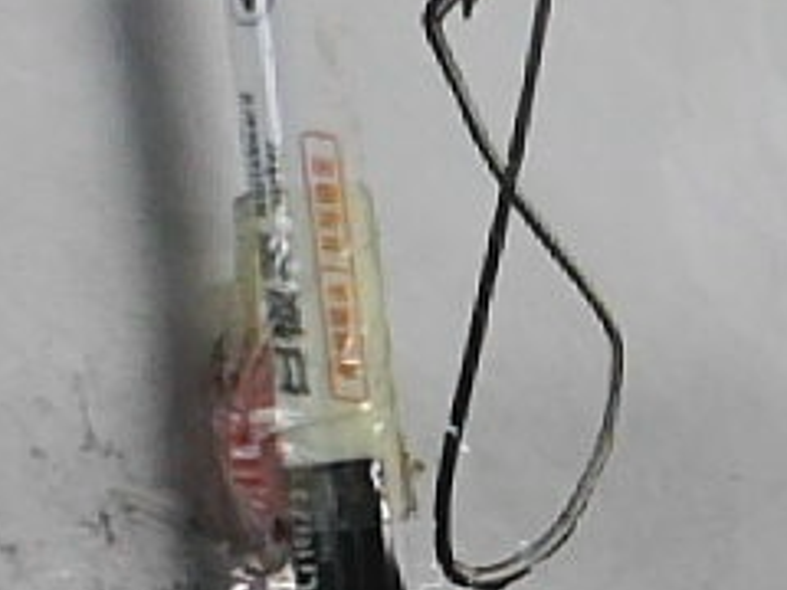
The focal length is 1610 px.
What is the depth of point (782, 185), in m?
0.330
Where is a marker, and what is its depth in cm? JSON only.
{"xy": [306, 217], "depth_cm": 20.1}
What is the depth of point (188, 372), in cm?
21.6
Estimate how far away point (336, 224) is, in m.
0.202
